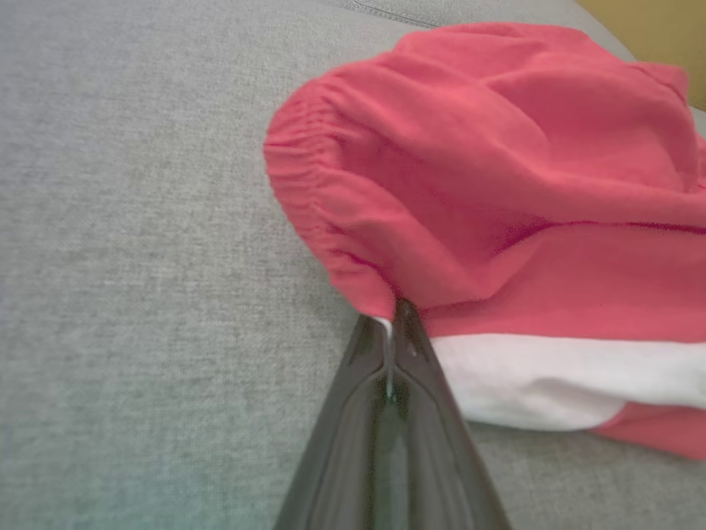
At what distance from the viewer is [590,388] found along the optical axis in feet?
0.29

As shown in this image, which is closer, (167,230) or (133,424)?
(133,424)

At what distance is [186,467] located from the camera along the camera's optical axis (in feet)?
0.25

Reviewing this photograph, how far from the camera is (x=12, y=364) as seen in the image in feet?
0.26

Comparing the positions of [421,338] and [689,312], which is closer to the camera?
[421,338]

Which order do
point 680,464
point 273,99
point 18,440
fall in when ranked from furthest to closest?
point 273,99 → point 680,464 → point 18,440

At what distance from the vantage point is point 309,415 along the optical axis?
8.5cm

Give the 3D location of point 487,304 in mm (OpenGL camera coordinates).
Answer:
(40, -11, -102)

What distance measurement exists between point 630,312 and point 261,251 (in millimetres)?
115

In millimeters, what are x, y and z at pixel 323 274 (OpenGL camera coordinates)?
(-8, -3, -107)

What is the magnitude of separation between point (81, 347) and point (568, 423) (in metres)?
0.12

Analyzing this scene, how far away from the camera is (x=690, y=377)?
3.65 inches

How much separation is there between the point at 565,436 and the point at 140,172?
149mm

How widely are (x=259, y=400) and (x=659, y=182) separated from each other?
14.3 cm

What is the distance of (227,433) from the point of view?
8.0 centimetres

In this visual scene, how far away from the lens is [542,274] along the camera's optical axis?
4.01 inches

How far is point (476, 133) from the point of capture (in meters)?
0.09

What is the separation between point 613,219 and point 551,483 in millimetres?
76

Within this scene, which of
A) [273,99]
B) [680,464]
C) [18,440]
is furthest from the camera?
[273,99]

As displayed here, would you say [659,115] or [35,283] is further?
[659,115]

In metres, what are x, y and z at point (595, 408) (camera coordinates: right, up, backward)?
(0.068, -0.040, -0.092)

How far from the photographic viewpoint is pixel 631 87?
0.11 m

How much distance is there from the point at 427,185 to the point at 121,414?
3.50 inches
